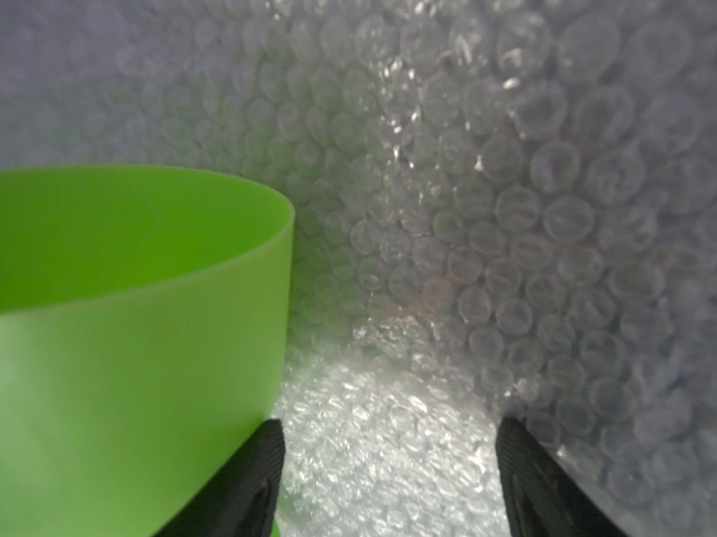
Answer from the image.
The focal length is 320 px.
Prompt: Distance, the surface at (505, 202) to the surface at (553, 298)? Give it in millimetres.
Response: 26

Prompt: Say the depth of the surface at (356, 271). Give it in millimetres.
Response: 105

Prompt: Depth to the surface at (358, 79), please. Give it in millimetres.
Response: 85

Prompt: Tell me the distance between the surface at (530, 53) and the surface at (356, 271). Give it in millimetres.
Response: 71

Prompt: camera to the surface at (505, 202) distance pls
Give it in millimetres.
Response: 75

